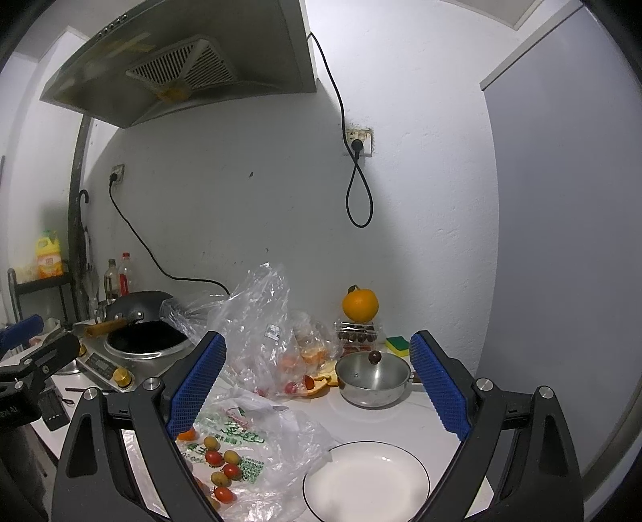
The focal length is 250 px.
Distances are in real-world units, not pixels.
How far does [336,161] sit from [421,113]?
1.157 feet

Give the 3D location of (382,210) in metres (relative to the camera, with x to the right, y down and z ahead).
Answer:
(0.199, -0.159, 0.720)

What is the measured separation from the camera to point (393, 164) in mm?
700

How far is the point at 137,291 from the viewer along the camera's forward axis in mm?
787

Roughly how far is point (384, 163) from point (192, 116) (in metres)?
0.722

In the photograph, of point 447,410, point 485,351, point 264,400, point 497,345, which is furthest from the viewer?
point 485,351

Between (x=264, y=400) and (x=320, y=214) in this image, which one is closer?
(x=264, y=400)

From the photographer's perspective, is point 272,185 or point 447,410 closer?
point 447,410

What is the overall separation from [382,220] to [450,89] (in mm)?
588

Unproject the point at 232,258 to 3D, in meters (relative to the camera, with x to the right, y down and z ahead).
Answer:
(-0.273, -0.014, 0.775)

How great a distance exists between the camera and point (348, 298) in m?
0.651

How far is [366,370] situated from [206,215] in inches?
26.68

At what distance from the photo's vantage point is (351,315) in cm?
63.9

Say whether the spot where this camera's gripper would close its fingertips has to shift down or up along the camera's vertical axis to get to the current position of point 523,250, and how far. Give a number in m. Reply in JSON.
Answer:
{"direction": "up", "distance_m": 0.063}

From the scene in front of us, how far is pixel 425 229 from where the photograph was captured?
0.715 m

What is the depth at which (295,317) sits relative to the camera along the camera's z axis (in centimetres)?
67.1

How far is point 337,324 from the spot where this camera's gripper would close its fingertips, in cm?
58.1

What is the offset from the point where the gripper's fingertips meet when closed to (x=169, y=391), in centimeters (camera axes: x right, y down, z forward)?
(-5.2, 0.8, -6.3)

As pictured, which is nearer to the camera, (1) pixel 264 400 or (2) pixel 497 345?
(1) pixel 264 400

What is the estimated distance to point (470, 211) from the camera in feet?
2.274

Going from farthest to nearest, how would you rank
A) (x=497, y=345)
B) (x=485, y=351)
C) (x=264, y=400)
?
(x=485, y=351) → (x=497, y=345) → (x=264, y=400)

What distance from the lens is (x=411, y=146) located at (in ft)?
2.255

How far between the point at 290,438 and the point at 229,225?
64.6 centimetres

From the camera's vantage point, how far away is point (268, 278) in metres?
0.515

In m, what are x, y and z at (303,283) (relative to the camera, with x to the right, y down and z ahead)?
(-0.042, 0.065, 0.764)

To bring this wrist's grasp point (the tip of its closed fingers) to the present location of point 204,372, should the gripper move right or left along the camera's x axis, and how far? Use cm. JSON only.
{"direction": "left", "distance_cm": 4.7}

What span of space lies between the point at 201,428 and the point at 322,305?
1.670ft
